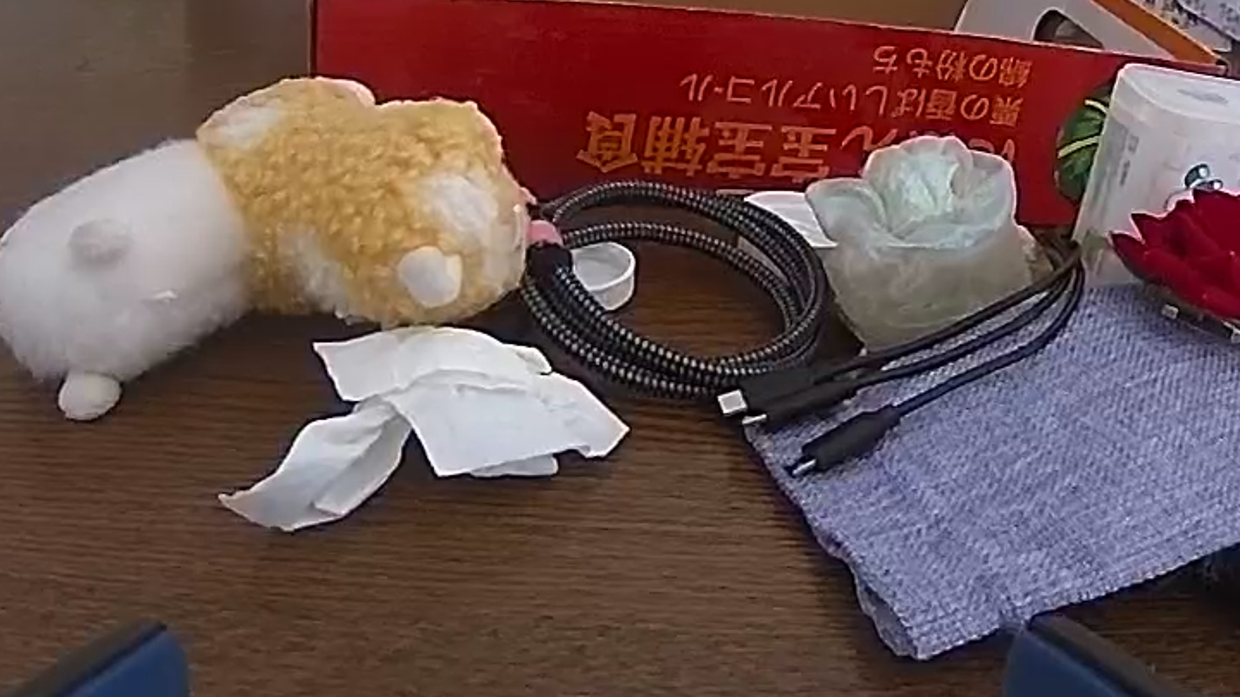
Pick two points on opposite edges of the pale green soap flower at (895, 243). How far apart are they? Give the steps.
Real span ≈ 5.4 cm
Edge pixels: (825, 267), (1015, 204)
Span in the image = √((1015 − 825)² + (267 − 204)²) = 200 px
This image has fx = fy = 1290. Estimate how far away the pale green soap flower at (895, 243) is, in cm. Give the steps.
Distance = focal length × real span / span in the image = 1290 × 5.4 / 200 = 34.8 cm
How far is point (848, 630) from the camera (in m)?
0.260
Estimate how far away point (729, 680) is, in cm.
24.5
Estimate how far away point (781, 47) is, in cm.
40.5
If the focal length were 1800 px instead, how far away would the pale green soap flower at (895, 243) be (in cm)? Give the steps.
Distance = focal length × real span / span in the image = 1800 × 5.4 / 200 = 48.6 cm
